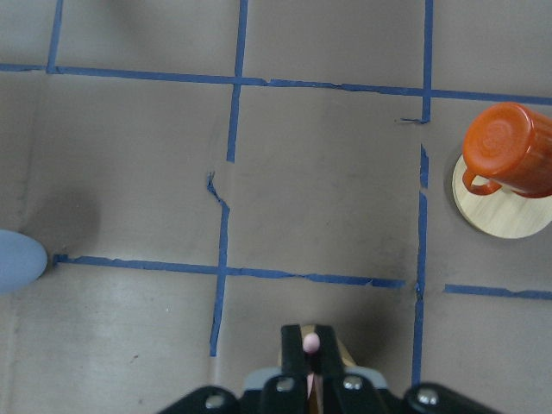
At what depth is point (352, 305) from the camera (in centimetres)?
47.3

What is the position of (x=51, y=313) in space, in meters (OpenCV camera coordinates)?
(-0.279, 0.132, 0.482)

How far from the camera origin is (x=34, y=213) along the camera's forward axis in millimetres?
493

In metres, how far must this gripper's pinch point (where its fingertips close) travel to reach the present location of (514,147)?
0.260

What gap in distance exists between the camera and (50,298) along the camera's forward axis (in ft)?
1.586

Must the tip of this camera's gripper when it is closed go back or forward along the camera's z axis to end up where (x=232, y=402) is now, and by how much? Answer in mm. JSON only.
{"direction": "back", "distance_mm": 53}

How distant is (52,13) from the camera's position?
1.694 ft

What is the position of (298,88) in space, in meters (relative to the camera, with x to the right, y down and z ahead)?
(0.022, -0.145, 0.499)

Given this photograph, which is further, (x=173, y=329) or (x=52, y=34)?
(x=52, y=34)

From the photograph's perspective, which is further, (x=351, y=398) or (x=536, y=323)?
(x=536, y=323)

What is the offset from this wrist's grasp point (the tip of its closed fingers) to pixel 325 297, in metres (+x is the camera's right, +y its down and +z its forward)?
(0.042, 0.051, 0.315)

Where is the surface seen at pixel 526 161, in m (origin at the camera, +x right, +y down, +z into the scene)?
(0.196, -0.034, 0.317)

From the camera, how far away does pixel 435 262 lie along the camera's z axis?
0.475 m

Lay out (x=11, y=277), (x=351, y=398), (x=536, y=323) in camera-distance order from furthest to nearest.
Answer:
(x=536, y=323) → (x=11, y=277) → (x=351, y=398)

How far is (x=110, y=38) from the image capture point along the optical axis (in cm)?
51.1

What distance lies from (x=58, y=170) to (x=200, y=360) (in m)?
0.293

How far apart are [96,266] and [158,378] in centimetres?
15.3

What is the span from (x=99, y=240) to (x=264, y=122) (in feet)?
0.815

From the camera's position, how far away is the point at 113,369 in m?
0.474

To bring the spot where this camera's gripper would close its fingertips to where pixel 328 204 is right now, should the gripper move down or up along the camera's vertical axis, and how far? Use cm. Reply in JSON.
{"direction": "up", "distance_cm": 6.0}

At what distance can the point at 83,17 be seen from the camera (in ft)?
1.689

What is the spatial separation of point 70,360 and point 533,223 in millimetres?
573

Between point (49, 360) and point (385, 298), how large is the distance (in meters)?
0.409

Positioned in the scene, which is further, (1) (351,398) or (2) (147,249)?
(2) (147,249)

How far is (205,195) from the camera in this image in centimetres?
48.9

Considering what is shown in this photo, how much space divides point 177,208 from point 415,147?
30.1cm

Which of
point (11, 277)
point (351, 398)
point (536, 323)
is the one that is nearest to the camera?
point (351, 398)
